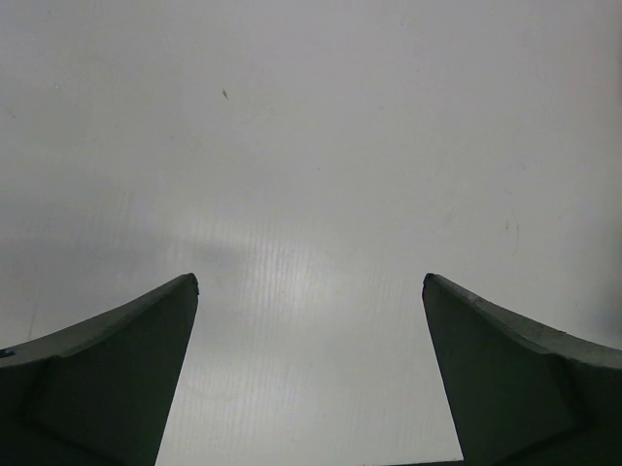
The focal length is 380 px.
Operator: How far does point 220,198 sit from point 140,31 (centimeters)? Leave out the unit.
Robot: 12.2
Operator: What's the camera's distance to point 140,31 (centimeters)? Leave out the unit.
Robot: 25.3
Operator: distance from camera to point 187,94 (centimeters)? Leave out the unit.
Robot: 26.5
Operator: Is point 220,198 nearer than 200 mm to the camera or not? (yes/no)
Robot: No.
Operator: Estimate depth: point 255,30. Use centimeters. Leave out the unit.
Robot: 28.4
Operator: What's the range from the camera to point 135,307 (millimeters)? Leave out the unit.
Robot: 107
